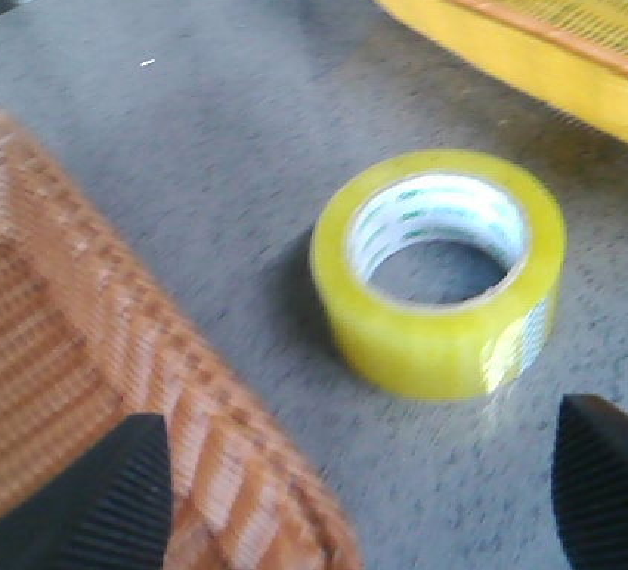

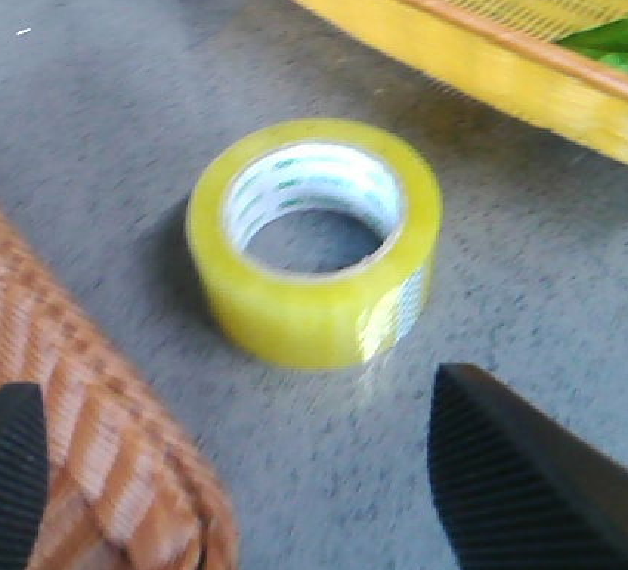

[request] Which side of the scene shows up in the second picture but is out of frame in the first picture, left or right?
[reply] Right
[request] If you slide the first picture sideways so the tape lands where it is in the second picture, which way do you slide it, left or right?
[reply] Left
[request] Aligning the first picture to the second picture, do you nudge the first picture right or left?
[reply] Left
